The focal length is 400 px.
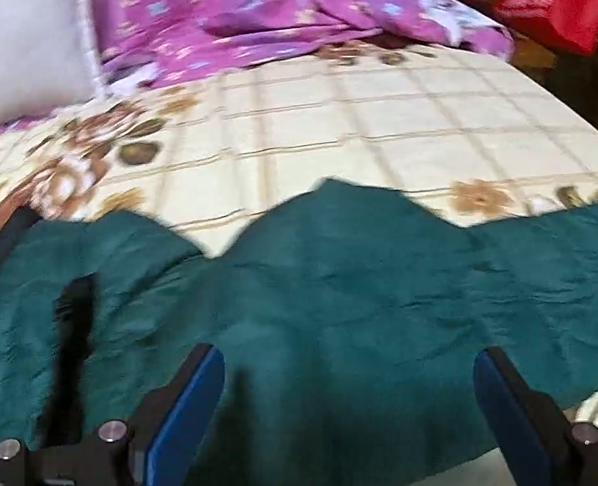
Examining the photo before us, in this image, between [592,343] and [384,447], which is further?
[592,343]

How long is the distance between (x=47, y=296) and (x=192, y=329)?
144 mm

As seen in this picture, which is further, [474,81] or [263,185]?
[474,81]

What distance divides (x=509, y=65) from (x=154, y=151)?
0.555 meters

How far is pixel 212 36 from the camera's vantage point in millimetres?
778

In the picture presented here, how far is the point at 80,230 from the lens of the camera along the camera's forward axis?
0.280 m

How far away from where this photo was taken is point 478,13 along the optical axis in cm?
70.0

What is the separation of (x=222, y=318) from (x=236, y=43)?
74.0 centimetres

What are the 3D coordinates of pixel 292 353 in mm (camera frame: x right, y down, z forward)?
(-3, 41, 144)

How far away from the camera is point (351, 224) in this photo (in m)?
0.192

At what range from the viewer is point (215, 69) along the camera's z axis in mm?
685

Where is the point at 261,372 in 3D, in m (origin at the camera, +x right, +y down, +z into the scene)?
(-0.014, 0.047, 0.138)

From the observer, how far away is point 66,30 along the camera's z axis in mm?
584

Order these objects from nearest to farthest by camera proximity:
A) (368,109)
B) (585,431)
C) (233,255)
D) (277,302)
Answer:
1. (585,431)
2. (277,302)
3. (233,255)
4. (368,109)

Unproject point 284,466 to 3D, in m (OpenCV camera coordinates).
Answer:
(-0.007, 0.078, 0.123)

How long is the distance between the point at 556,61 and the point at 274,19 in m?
0.655

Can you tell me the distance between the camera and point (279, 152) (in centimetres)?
38.5

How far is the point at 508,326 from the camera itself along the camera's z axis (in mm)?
190

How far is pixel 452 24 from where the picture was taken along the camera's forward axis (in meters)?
0.670

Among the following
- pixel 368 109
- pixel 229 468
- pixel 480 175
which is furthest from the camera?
pixel 368 109

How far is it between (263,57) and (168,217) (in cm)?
49.7

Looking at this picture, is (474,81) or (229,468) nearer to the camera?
(229,468)

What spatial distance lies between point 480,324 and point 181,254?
18.8 cm
